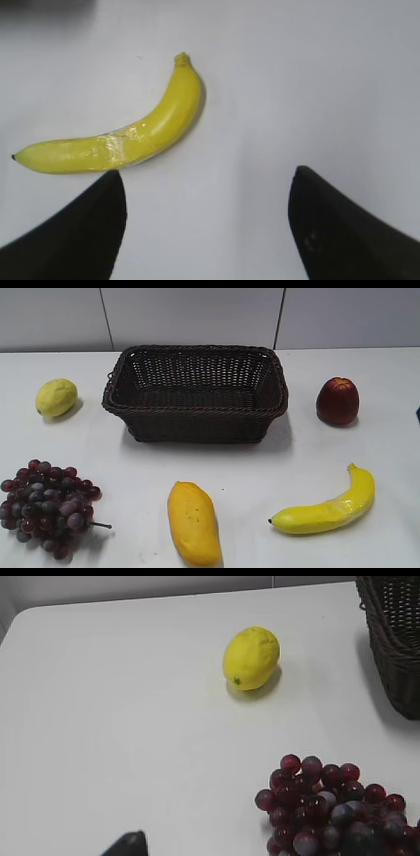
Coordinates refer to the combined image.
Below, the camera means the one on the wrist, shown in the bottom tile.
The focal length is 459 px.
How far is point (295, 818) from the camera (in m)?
0.343
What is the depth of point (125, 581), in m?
0.684
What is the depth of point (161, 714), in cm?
50.4
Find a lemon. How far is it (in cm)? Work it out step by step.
Position in the image: (251, 658)
Edge pixels: (251, 627), (251, 690)
Span in pixels = 690 - 627 = 63 px
Actual span ≈ 6.9 cm
Distance = focal length × actual span / span in pixels = 459 × 6.9 / 63 = 50.3 cm
